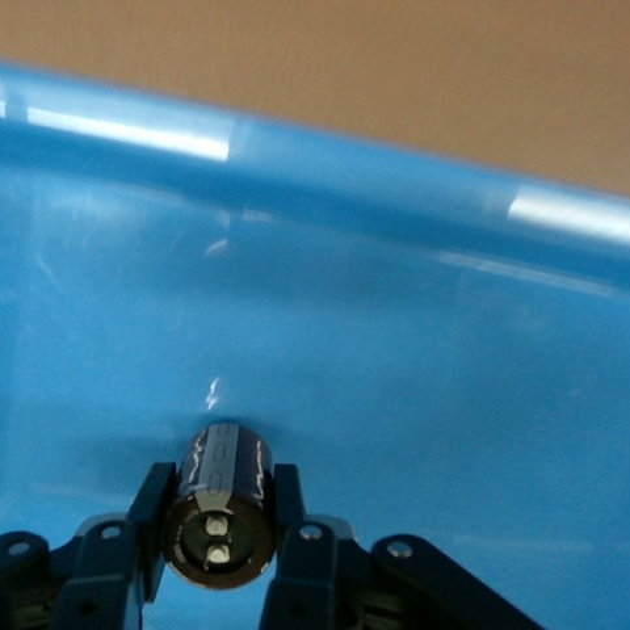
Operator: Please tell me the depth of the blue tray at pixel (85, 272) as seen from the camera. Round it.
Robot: Maybe 6 in.
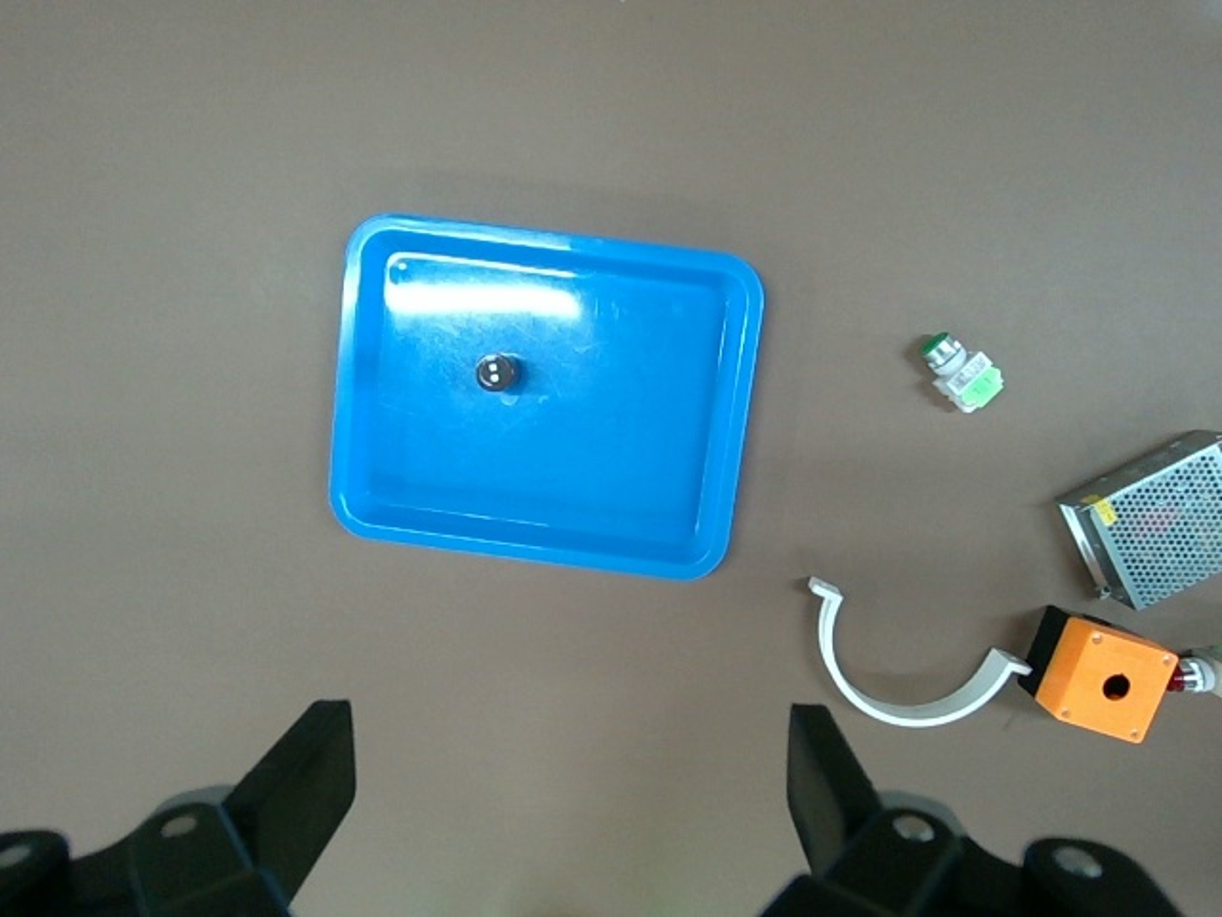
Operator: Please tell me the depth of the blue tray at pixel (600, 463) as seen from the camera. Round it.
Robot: Maybe 25 in.
